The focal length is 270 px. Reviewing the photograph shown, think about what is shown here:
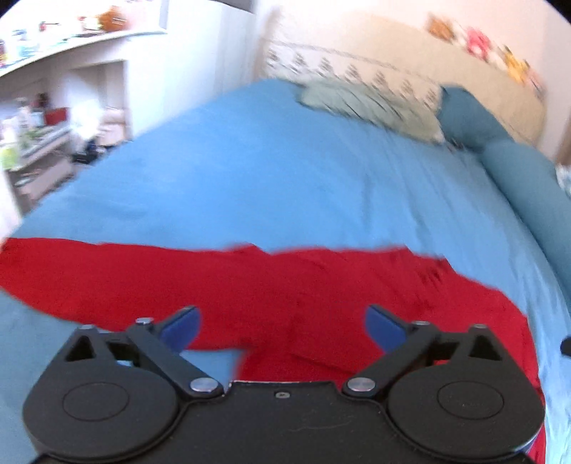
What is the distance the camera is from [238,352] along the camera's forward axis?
0.24 m

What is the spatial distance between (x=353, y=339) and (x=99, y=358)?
0.25 metres

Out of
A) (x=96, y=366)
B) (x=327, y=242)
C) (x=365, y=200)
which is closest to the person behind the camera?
(x=96, y=366)

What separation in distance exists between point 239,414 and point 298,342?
0.21m

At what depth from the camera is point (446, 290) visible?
1.120 ft

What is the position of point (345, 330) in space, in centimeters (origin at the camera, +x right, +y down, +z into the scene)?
(6.4, 8.8, 27.3)

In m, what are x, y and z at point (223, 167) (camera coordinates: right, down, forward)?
(-0.121, -0.158, 0.487)

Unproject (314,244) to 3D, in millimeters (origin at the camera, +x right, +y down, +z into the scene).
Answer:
(39, -6, 372)

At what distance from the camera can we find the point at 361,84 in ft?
3.69

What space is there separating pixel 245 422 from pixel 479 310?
1.350 feet

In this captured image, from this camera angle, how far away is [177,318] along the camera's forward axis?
0.11 metres

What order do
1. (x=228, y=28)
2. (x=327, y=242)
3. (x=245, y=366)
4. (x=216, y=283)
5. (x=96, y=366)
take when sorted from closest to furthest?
1. (x=96, y=366)
2. (x=245, y=366)
3. (x=216, y=283)
4. (x=327, y=242)
5. (x=228, y=28)

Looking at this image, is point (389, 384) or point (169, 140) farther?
point (169, 140)

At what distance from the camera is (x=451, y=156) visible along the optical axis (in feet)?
2.78

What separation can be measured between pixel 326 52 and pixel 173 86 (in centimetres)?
80.3

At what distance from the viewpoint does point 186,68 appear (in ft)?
2.59

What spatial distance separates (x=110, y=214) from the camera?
337 mm

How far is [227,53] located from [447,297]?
1.32 metres

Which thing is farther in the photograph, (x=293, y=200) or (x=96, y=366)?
(x=293, y=200)

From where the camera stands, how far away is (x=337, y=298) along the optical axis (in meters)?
0.30

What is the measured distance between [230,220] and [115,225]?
0.17 m

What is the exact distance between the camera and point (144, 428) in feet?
0.14

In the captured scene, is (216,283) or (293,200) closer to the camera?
(216,283)
